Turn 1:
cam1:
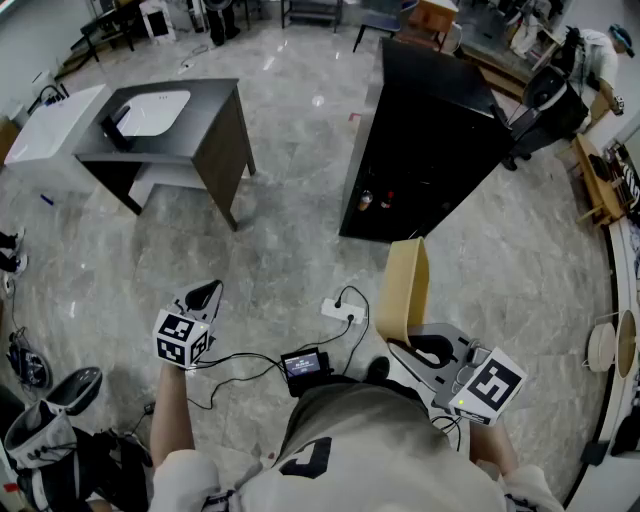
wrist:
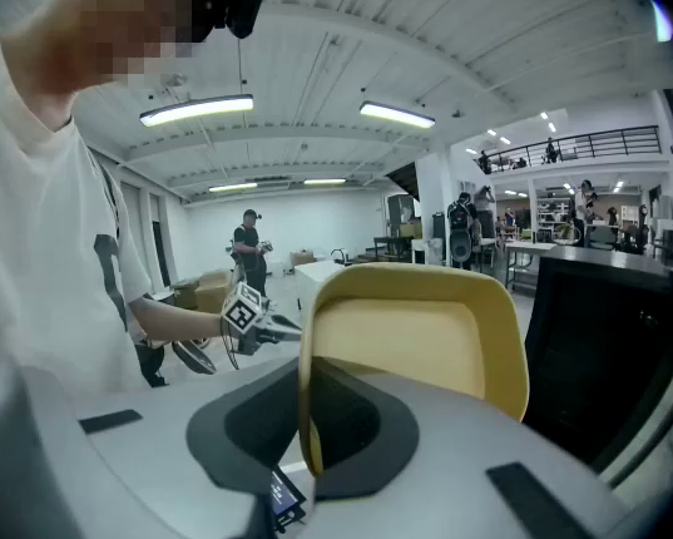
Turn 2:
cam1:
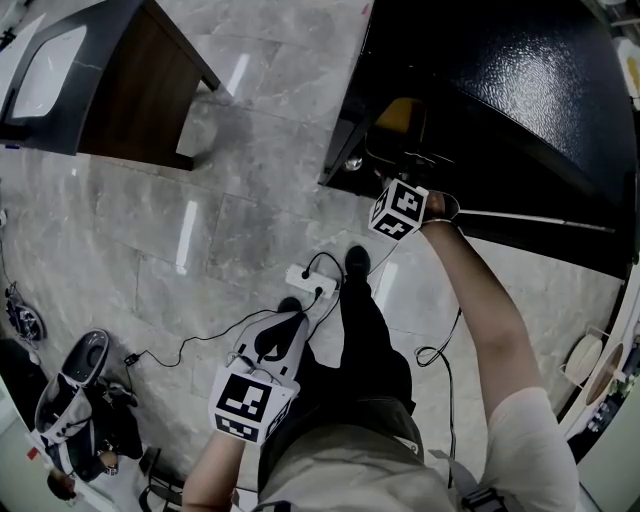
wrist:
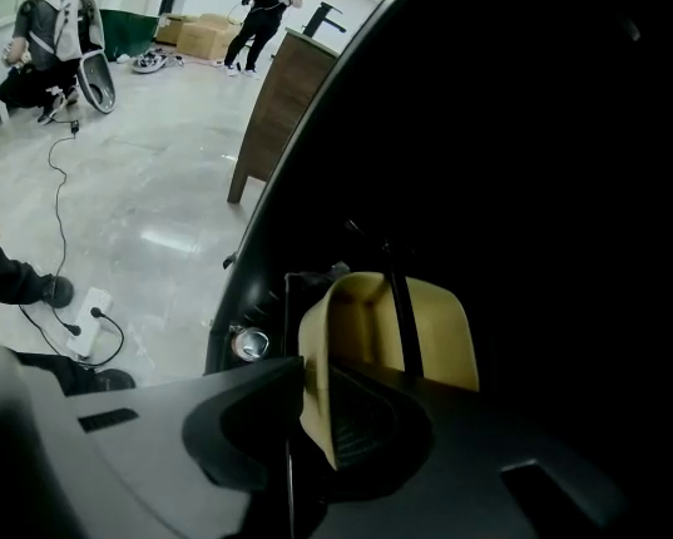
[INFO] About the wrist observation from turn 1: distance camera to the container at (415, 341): 0.15 m
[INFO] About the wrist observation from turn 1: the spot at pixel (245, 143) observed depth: 2.73 m
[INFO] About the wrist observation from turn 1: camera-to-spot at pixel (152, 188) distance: 2.59 m
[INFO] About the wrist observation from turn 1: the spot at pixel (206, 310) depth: 2.89 m
